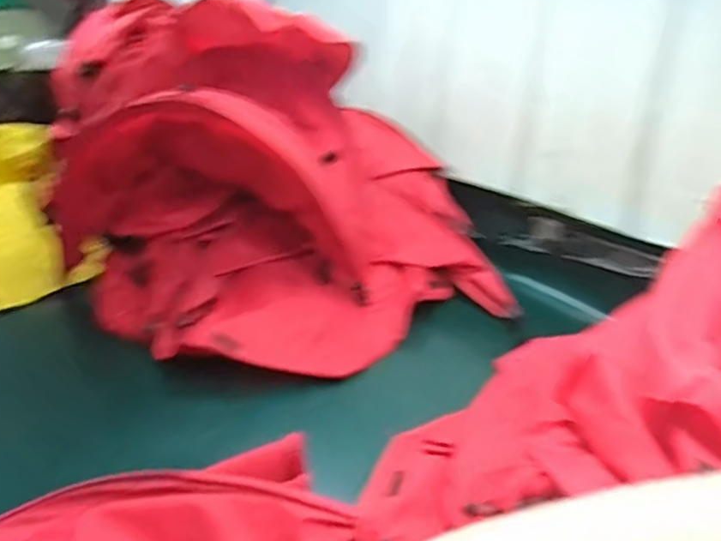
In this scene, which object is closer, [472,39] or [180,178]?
[180,178]

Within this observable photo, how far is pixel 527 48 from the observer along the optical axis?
3.632 ft

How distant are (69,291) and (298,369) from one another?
497 millimetres

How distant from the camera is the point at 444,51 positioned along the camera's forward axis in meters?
1.28

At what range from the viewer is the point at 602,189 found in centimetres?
100.4

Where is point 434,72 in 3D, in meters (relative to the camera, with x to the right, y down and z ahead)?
(0.157, -0.421, 1.313)

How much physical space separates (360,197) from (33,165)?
807 mm

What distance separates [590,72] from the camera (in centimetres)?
100.8

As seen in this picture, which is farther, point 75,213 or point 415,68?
point 415,68

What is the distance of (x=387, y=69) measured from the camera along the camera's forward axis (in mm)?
1416

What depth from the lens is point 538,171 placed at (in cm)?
110.3

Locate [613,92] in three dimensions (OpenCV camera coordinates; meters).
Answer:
(0.401, -0.283, 0.976)

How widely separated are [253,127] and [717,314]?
72.8 cm

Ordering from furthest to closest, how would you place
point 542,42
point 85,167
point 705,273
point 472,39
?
1. point 472,39
2. point 542,42
3. point 85,167
4. point 705,273

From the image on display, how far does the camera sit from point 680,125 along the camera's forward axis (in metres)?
0.89

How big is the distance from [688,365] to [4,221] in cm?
124.8

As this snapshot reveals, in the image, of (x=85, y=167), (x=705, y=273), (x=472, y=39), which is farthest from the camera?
(x=472, y=39)

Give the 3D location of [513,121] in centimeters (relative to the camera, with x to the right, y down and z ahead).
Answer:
(28.3, -27.7, 114.4)

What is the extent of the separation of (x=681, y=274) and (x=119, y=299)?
82.8 centimetres

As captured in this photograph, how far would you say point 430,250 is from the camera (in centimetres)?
113.7

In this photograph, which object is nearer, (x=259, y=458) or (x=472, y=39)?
(x=259, y=458)

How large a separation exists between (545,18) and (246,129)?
0.55 meters

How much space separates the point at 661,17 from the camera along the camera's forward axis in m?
0.90
